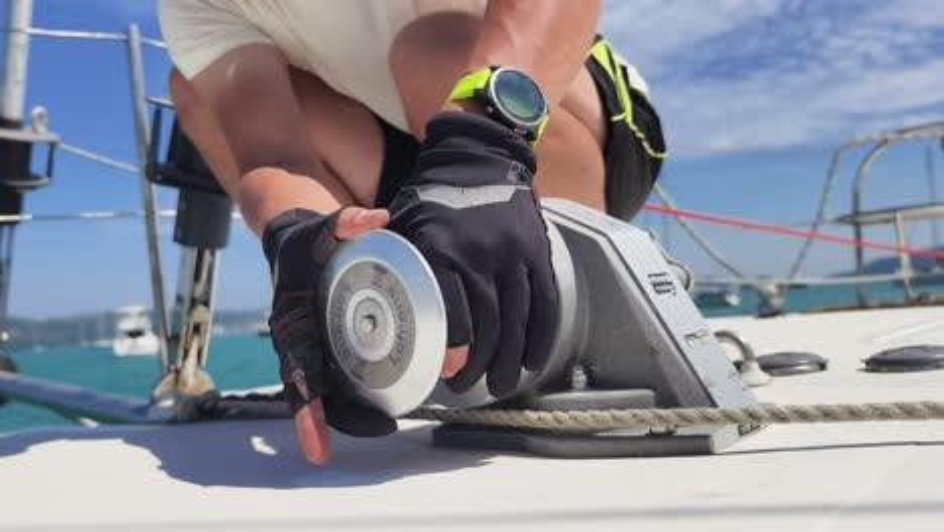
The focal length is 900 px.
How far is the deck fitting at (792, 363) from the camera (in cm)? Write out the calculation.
Opposite edges: (760, 366), (826, 359)
True span ~ 9.2 cm
Span in the image = sqrt((826 - 760)**2 + (366 - 359)**2) = 66 px
Distance = focal length * true span / span in the image = 900 * 9.2 / 66 = 125.5 cm
